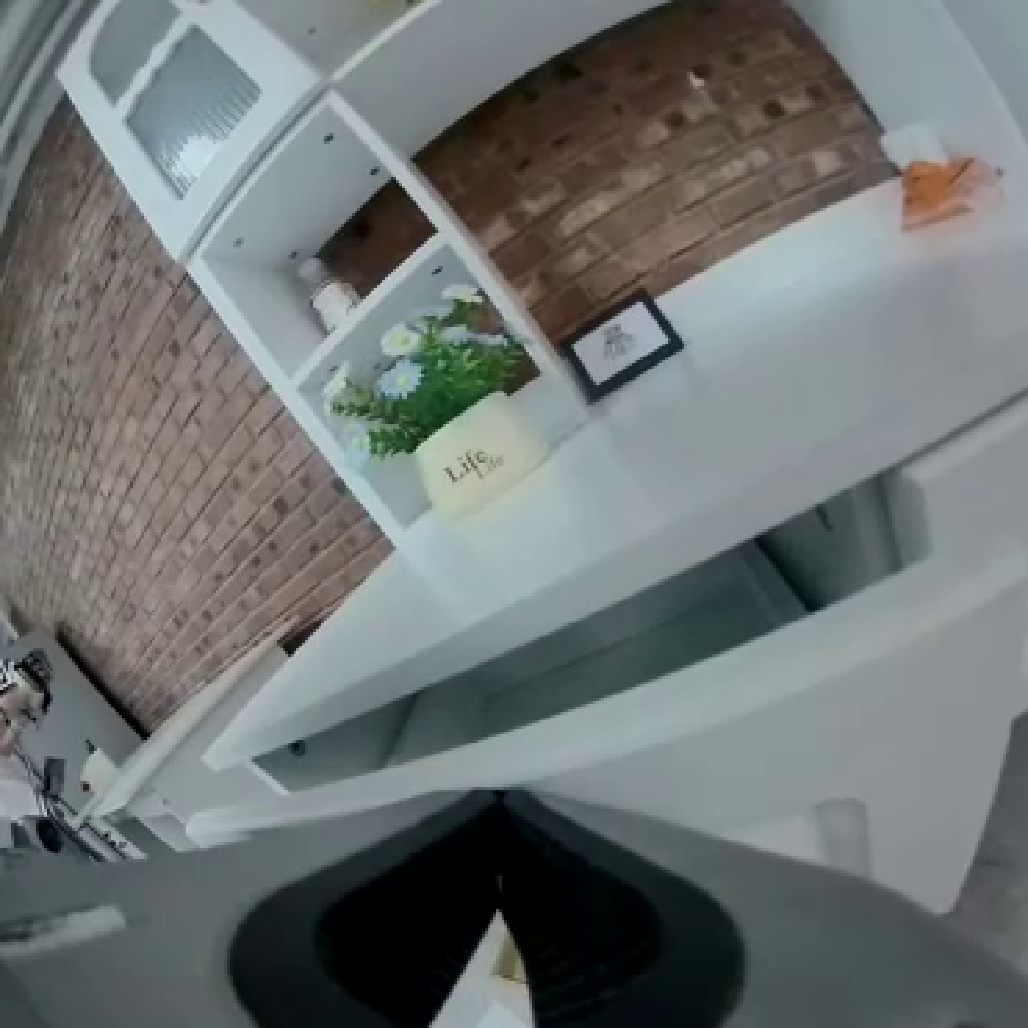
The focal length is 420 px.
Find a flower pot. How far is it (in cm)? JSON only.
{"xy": [489, 444], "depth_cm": 34.8}
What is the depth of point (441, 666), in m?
0.15
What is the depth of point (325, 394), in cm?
32.7
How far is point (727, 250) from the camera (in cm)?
54.0
